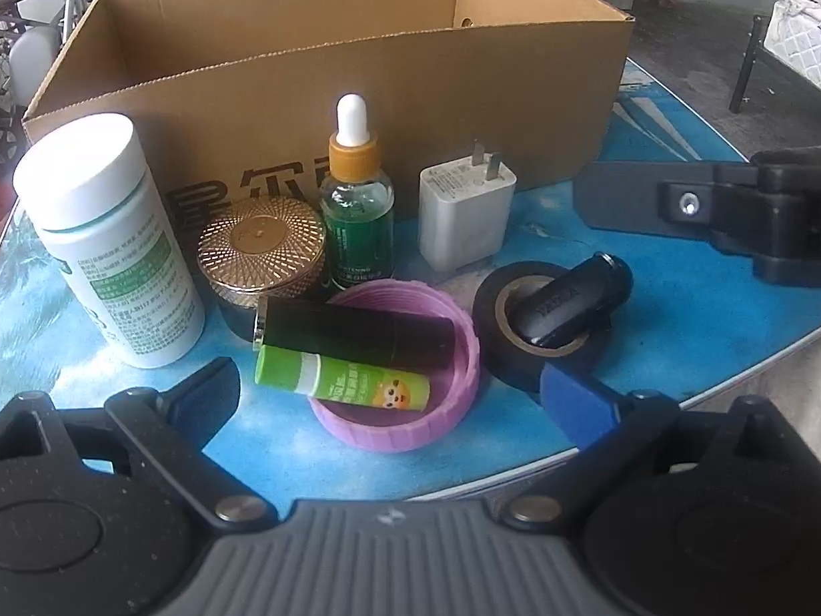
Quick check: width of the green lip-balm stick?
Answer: 16 mm
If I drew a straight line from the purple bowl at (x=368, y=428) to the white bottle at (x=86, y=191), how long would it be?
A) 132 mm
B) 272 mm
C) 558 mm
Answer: A)
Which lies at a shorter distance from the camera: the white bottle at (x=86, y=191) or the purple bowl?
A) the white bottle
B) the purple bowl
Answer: A)
